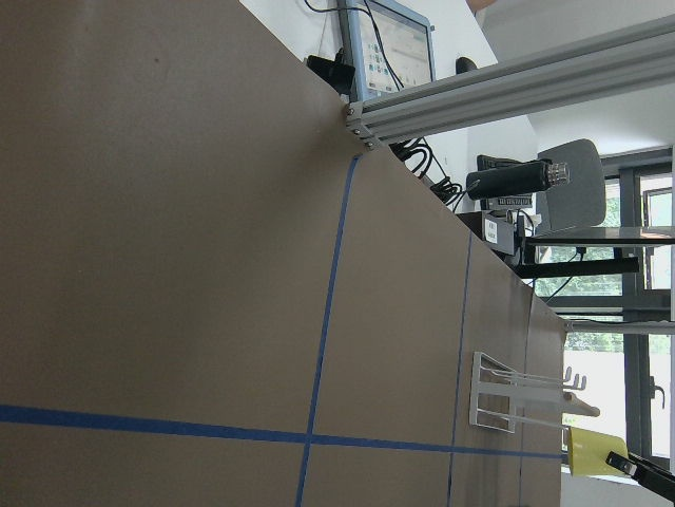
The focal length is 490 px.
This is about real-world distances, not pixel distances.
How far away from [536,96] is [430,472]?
564mm

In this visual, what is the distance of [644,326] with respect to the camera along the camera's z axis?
1402 mm

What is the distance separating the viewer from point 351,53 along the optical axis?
78.6 centimetres

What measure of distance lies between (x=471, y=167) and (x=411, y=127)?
70.8cm

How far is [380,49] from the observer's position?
2.785 feet

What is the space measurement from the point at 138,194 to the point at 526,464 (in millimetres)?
1119

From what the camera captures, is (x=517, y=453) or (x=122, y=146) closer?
(x=122, y=146)

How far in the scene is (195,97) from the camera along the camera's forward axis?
1.428 ft

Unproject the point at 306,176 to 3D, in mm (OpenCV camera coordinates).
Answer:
(-36, -89, 553)

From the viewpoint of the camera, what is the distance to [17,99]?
31.9cm

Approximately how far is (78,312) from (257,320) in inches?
6.85

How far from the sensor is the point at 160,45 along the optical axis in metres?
0.41

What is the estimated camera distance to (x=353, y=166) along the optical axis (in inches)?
24.90

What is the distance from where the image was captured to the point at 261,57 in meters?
0.50

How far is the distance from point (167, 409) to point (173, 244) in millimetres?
134

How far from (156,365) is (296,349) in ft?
0.55

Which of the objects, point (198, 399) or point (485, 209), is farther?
point (485, 209)

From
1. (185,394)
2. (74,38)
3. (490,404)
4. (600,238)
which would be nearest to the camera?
(74,38)

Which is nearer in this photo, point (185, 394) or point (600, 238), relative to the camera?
point (185, 394)

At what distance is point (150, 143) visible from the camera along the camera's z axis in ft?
1.30

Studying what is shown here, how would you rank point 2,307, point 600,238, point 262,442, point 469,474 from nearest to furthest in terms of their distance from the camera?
point 2,307 → point 262,442 → point 469,474 → point 600,238

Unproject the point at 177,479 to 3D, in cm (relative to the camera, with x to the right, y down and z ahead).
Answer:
(-13.1, 18.2, 40.0)

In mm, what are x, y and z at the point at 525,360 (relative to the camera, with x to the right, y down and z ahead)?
(458, 254, 1197)
